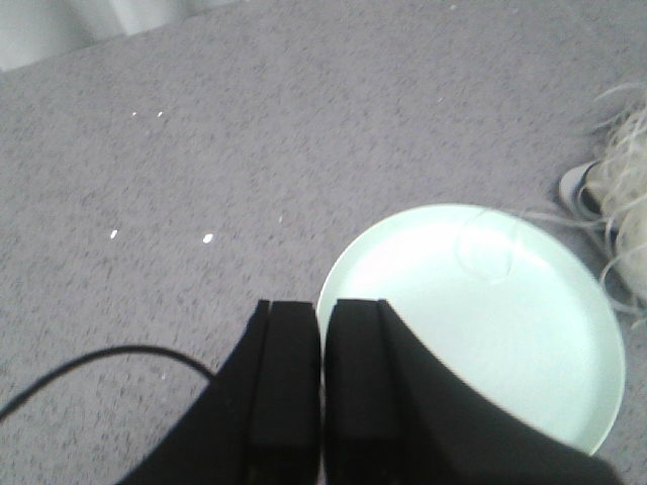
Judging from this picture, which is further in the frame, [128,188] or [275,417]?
[128,188]

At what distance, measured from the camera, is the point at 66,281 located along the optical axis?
36.7 centimetres

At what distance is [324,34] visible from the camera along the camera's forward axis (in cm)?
48.1

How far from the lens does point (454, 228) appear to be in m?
0.35

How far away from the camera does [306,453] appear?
0.07 metres

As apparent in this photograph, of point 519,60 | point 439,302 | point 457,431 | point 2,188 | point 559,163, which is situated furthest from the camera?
point 519,60

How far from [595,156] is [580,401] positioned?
0.19 metres

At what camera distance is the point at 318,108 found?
0.43 meters

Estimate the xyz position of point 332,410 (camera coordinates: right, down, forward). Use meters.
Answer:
(0.001, 0.032, 0.084)

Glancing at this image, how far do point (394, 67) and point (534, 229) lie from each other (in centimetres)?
20.2

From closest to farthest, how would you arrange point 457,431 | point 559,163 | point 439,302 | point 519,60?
point 457,431 → point 439,302 → point 559,163 → point 519,60

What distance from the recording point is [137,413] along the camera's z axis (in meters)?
0.32

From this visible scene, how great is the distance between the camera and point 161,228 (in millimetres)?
384

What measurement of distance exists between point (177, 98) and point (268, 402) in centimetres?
41.7

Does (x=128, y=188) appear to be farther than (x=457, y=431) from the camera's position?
Yes

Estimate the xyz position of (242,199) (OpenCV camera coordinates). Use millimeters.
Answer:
(-65, -16, 392)

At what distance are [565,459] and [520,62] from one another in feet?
1.46

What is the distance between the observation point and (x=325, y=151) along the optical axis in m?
0.41

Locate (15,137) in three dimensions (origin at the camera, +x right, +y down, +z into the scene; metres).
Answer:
(-0.273, -0.073, 0.442)

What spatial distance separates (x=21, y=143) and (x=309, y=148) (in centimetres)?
25.4

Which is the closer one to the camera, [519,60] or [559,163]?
[559,163]

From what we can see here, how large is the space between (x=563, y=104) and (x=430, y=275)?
198 mm

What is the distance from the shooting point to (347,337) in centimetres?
10.1
